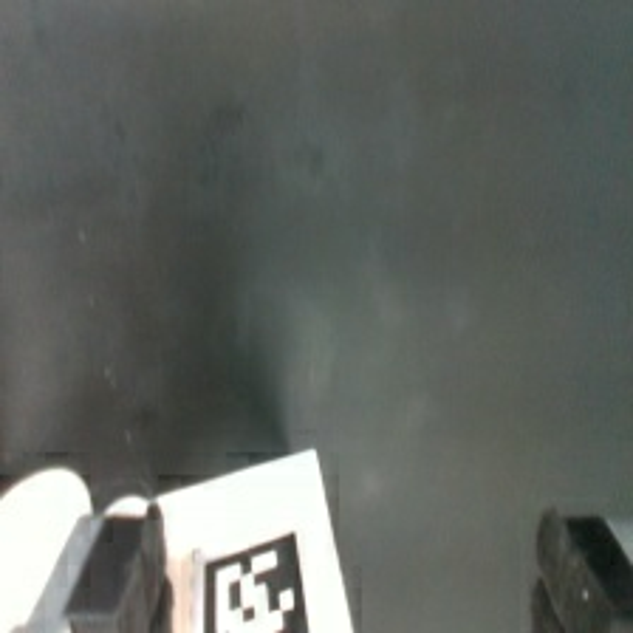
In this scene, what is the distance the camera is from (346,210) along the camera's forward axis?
0.158 m

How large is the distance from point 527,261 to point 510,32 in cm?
5.2

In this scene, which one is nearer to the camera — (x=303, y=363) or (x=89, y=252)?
(x=89, y=252)

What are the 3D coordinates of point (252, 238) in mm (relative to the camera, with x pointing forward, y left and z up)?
(153, 23, 14)

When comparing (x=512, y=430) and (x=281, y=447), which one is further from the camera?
(x=512, y=430)

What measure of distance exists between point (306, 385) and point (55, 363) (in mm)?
85

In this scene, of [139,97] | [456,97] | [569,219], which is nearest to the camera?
[139,97]

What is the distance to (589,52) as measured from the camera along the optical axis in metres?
0.164

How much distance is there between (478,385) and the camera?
187 mm

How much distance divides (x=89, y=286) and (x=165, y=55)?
4.9 cm

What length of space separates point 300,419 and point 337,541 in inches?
1.51

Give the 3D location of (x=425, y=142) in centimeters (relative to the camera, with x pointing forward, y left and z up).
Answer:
(15.8, -3.7, 3.4)

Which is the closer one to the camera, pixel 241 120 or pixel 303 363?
pixel 241 120

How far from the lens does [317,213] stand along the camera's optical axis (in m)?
0.156

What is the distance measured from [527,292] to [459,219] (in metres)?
0.038

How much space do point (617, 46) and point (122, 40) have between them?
0.565 feet

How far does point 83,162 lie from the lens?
13.6 cm

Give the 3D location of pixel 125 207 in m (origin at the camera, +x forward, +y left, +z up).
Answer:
(0.141, 0.062, 0.018)

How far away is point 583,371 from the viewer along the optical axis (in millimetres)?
198

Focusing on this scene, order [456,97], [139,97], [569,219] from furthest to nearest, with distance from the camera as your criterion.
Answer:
[569,219] → [456,97] → [139,97]

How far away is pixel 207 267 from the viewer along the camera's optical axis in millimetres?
151

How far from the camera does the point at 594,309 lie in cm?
19.1

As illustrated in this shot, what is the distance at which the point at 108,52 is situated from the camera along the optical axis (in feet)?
0.430
